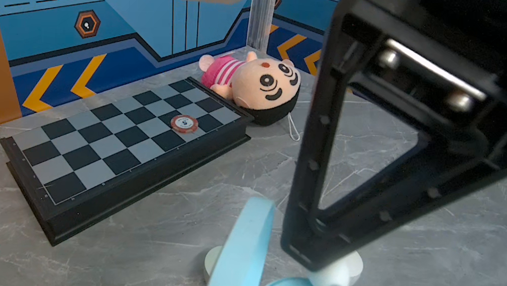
Q1. Please give distance of the plush doll located at (x=256, y=82) from the red chip located at (x=183, y=122). (in centimeters)
A1. 13.4

Q2. What does the chessboard located at (x=85, y=164) measure lengthwise? (in centimeters)
A2. 31.4

Q3. Distance from camera: which is greater, the chessboard located at (x=85, y=164) or the plush doll located at (x=256, y=82)?
A3. plush doll

